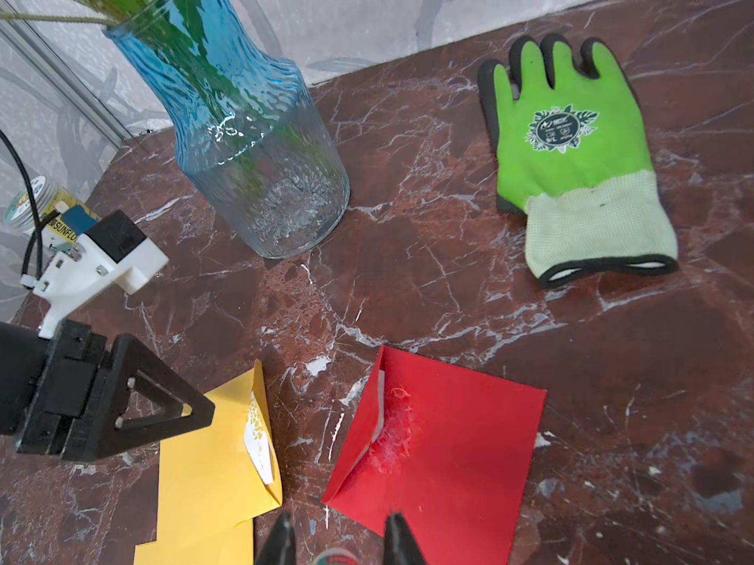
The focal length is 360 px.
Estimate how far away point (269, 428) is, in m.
0.28
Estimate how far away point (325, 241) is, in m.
0.35
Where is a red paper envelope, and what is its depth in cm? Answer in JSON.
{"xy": [440, 439], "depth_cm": 22.7}
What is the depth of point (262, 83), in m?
0.27
